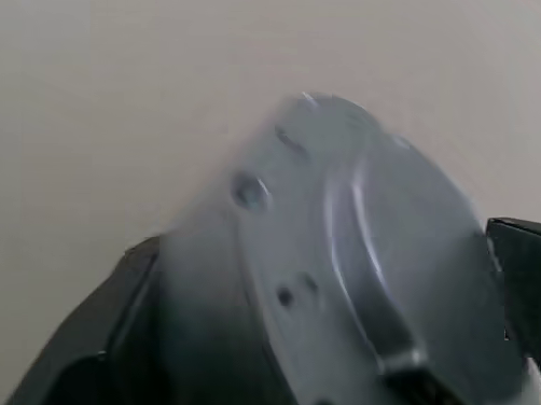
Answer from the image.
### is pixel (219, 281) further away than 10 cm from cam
no

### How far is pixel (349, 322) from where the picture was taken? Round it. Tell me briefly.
The camera is 7 cm from pixel (349, 322).

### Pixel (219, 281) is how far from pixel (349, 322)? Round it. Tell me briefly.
approx 2 cm

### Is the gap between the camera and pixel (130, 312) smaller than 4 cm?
no

